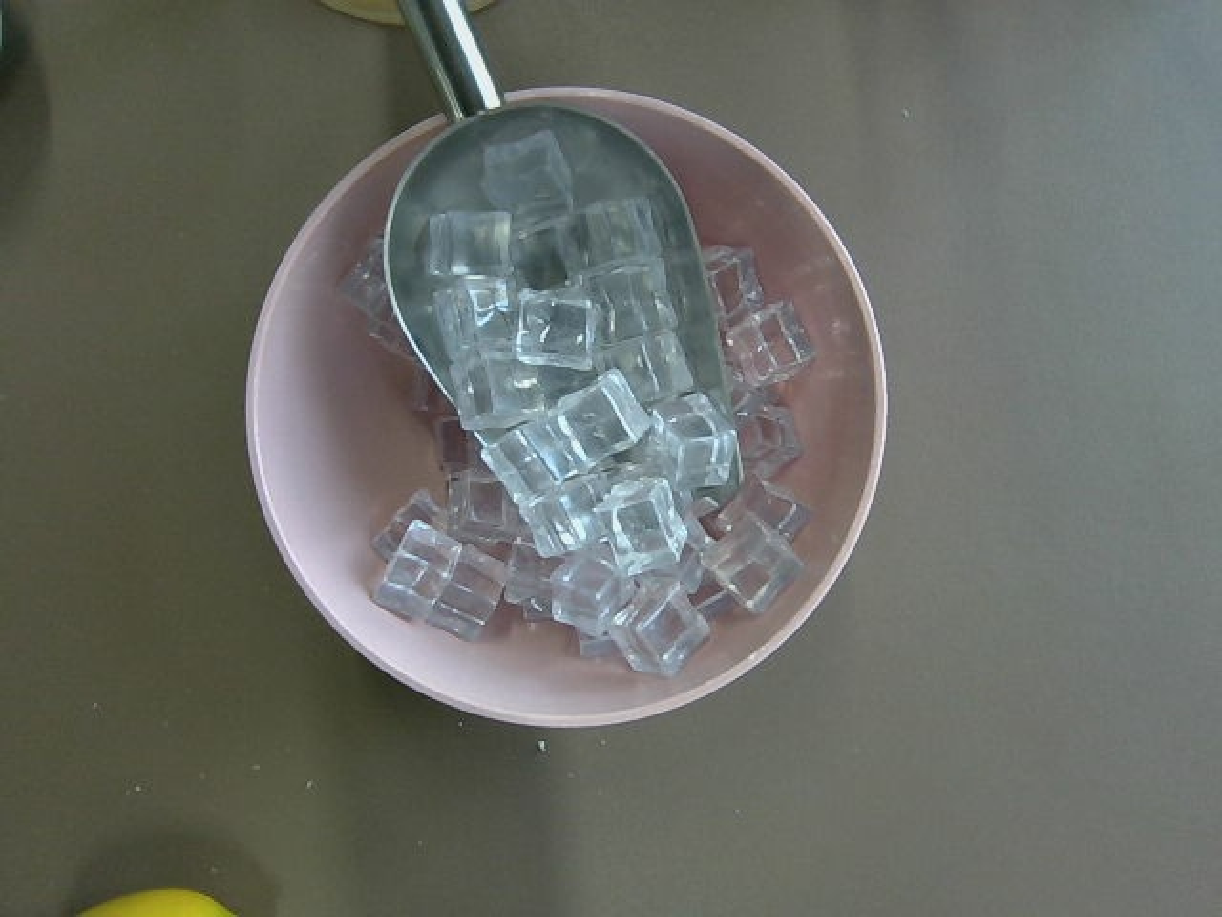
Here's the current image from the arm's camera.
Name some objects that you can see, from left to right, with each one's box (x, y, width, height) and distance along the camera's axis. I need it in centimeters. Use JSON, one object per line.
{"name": "pink bowl", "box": [246, 88, 640, 638], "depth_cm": 31.2}
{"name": "clear ice cube", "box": [372, 520, 90, 99], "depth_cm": 29.9}
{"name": "clear ice cube", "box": [372, 489, 75, 73], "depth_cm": 32.3}
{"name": "clear ice cube", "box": [424, 544, 84, 96], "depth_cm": 30.5}
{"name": "clear ice cube", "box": [481, 130, 92, 88], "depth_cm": 27.8}
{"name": "clear ice cube", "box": [514, 287, 82, 82], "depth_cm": 27.9}
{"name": "clear ice cube", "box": [552, 550, 82, 84], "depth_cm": 28.7}
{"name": "clear ice cube", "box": [579, 197, 84, 70], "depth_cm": 28.2}
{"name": "clear ice cube", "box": [586, 258, 92, 84], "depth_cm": 28.2}
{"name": "clear ice cube", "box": [596, 331, 99, 74], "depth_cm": 28.1}
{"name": "clear ice cube", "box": [600, 478, 87, 97], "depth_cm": 27.4}
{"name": "clear ice cube", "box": [607, 577, 103, 99], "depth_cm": 28.7}
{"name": "clear ice cube", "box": [653, 392, 84, 97], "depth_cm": 27.8}
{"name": "clear ice cube", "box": [703, 512, 101, 103], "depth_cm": 29.1}
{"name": "clear ice cube", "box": [703, 245, 61, 82], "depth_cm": 31.9}
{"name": "clear ice cube", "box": [712, 474, 99, 69], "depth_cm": 30.1}
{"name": "clear ice cube", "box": [724, 300, 91, 86], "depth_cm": 31.5}
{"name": "clear ice cube", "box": [735, 403, 67, 75], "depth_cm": 32.4}

